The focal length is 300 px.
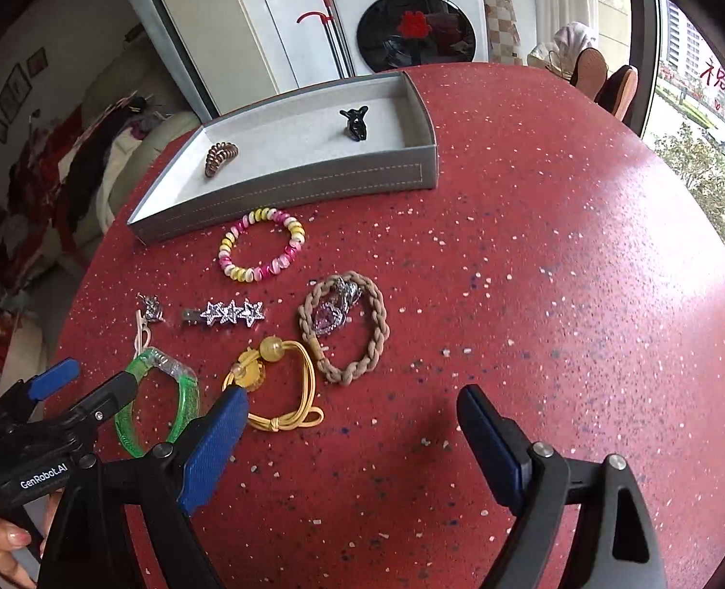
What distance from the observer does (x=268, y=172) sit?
0.256 m

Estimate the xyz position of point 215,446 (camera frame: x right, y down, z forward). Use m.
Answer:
(-0.048, 0.049, 0.079)

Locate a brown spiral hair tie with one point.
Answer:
(220, 157)

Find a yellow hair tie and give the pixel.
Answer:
(280,386)

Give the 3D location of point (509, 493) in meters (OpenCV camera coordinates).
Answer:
(0.041, 0.053, 0.060)

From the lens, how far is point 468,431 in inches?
3.84

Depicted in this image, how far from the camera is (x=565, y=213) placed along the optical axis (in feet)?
0.558

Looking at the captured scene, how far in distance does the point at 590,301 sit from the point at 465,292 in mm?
79

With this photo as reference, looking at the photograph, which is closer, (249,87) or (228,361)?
(228,361)

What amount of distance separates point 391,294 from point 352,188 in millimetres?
90

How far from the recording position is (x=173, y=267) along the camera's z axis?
219mm

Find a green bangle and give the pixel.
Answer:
[157,405]

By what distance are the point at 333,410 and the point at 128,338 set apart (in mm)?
191

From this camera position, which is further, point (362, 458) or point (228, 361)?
point (228, 361)

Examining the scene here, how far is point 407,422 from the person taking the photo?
0.406 feet

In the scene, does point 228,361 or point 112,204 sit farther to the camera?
point 112,204

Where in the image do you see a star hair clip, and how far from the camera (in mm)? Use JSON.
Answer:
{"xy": [227, 312], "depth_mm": 166}

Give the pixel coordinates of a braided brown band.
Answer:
(348, 327)

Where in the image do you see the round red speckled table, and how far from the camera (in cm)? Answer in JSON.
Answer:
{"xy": [553, 269], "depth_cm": 15.0}

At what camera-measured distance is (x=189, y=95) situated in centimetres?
82.5

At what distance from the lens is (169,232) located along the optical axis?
23.5 centimetres

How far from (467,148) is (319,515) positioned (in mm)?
281

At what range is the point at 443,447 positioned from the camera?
0.376 ft
